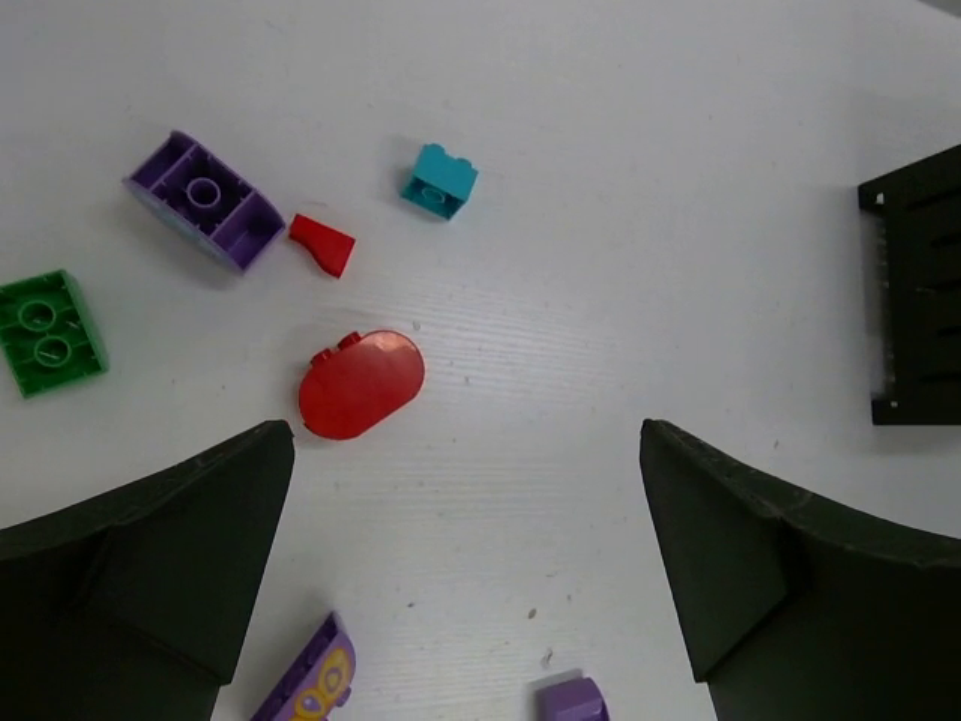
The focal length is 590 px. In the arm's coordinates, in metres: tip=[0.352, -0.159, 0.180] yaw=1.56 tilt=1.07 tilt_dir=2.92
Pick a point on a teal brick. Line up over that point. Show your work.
Teal brick: pixel (439, 179)
Spot straight below the gripper: (360, 443)
Gap right in the picture ~ 0.032 m
Gap up in the picture ~ 0.133 m
Picture right, in the arm's axes = (cos(yaw), sin(yaw)) = (cos(1.56), sin(1.56)) = (0.011, 1.000)
Picture up, in the arm's axes = (-sin(yaw), cos(yaw)) = (-1.000, 0.011)
Move = gap right * picture right + gap up * picture up = 0.032 * (0.011, 1.000) + 0.133 * (-1.000, 0.011) = (-0.133, 0.033) m
New position = tip + move = (0.352, -0.159) + (-0.133, 0.033) = (0.219, -0.126) m
Distance to move = sqrt((-0.133)**2 + 0.033**2) = 0.137 m
Lined up before the move (within 0.02 m)? 0.137 >= 0.02, so no
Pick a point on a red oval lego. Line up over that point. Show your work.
Red oval lego: pixel (362, 385)
Spot straight below the gripper: (360, 443)
Gap right in the picture ~ -0.004 m
Gap up in the picture ~ 0.027 m
Picture right, in the arm's axes = (cos(yaw), sin(yaw)) = (cos(1.56), sin(1.56)) = (0.011, 1.000)
Picture up, in the arm's axes = (-sin(yaw), cos(yaw)) = (-1.000, 0.011)
Move = gap right * picture right + gap up * picture up = -0.004 * (0.011, 1.000) + 0.027 * (-1.000, 0.011) = (-0.027, -0.004) m
New position = tip + move = (0.352, -0.159) + (-0.027, -0.004) = (0.325, -0.163) m
Distance to move = sqrt((-0.027)**2 + (-0.004)**2) = 0.027 m
Lined up before the move (within 0.02 m)? 0.027 >= 0.02, so no
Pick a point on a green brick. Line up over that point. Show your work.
Green brick: pixel (48, 332)
Spot straight below the gripper: (360, 443)
Gap right in the picture ~ -0.136 m
Gap up in the picture ~ 0.047 m
Picture right, in the arm's axes = (cos(yaw), sin(yaw)) = (cos(1.56), sin(1.56)) = (0.011, 1.000)
Picture up, in the arm's axes = (-sin(yaw), cos(yaw)) = (-1.000, 0.011)
Move = gap right * picture right + gap up * picture up = -0.136 * (0.011, 1.000) + 0.047 * (-1.000, 0.011) = (-0.048, -0.135) m
New position = tip + move = (0.352, -0.159) + (-0.048, -0.135) = (0.304, -0.294) m
Distance to move = sqrt((-0.048)**2 + (-0.135)**2) = 0.143 m
Lined up before the move (within 0.02 m)? 0.143 >= 0.02, so no
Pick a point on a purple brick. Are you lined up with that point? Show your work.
Purple brick: pixel (203, 200)
Spot straight below the gripper: (360, 443)
Gap right in the picture ~ -0.078 m
Gap up in the picture ~ 0.107 m
Picture right, in the arm's axes = (cos(yaw), sin(yaw)) = (cos(1.56), sin(1.56)) = (0.011, 1.000)
Picture up, in the arm's axes = (-sin(yaw), cos(yaw)) = (-1.000, 0.011)
Move = gap right * picture right + gap up * picture up = -0.078 * (0.011, 1.000) + 0.107 * (-1.000, 0.011) = (-0.108, -0.077) m
New position = tip + move = (0.352, -0.159) + (-0.108, -0.077) = (0.244, -0.236) m
Distance to move = sqrt((-0.108)**2 + (-0.077)**2) = 0.133 m
Lined up (within 0.02 m)? 0.133 >= 0.02, so no
